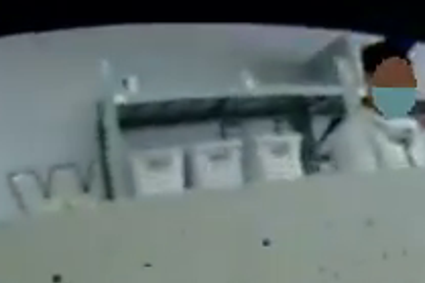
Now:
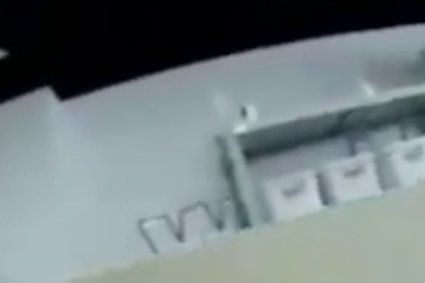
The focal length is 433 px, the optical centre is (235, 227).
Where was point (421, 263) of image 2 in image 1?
[174, 236]
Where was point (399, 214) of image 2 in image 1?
[164, 206]
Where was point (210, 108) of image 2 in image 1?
[94, 74]
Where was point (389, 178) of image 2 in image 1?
[254, 169]
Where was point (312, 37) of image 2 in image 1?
[207, 22]
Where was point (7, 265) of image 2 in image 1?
out of view
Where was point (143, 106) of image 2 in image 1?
[32, 62]
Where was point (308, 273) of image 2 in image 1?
[106, 232]
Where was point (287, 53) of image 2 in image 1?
[180, 34]
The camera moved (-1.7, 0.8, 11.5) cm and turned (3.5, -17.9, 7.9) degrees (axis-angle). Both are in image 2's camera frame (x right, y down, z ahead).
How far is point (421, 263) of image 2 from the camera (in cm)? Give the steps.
Same point in image 1: (174, 236)
Lens distortion: too large to triangulate
Estimated depth ≈ 13.6 cm
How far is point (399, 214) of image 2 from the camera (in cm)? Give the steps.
Same point in image 1: (164, 206)
Lens distortion: too large to triangulate
Estimated depth ≈ 13.8 cm
